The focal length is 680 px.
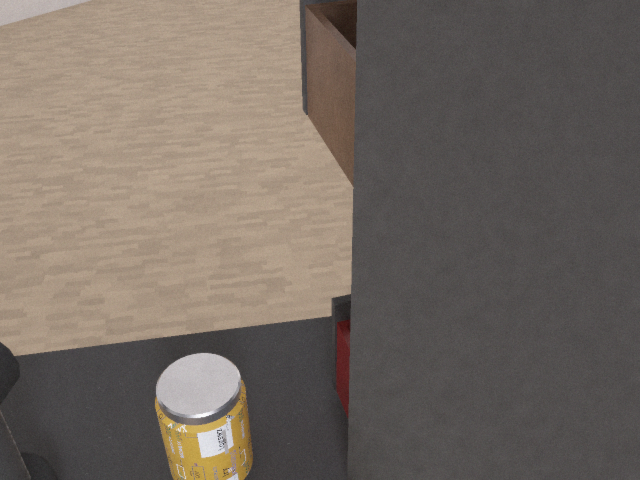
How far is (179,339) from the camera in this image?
89.1 cm

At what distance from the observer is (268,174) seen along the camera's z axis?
2.48 m

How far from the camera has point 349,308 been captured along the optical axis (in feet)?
2.38

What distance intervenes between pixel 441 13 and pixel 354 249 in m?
0.24

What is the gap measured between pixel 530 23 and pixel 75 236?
6.967 ft

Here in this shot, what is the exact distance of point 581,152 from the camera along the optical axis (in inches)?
9.08

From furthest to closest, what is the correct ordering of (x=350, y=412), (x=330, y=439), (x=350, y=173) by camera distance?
1. (x=330, y=439)
2. (x=350, y=412)
3. (x=350, y=173)

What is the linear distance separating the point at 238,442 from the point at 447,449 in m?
0.32

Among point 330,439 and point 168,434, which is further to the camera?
point 330,439

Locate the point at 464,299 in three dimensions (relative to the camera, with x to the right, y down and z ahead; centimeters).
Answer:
(7.3, 3.0, 34.5)

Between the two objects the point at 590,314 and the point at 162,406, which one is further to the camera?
the point at 162,406

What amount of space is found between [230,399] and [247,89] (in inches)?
100.69

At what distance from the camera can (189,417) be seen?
2.074 ft

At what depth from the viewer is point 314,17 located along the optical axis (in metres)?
0.60

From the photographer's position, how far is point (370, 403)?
562 mm

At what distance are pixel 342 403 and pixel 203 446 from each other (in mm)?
188

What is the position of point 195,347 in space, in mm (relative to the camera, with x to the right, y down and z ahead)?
(-160, 138, 879)

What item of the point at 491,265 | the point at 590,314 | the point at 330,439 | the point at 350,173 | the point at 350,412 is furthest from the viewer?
the point at 330,439

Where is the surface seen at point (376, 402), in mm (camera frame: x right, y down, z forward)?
(45, 129, 544)

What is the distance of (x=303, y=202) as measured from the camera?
2327 millimetres

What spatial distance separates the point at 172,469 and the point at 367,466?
0.709 feet

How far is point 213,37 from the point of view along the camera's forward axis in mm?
3573

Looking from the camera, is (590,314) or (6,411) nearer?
(590,314)
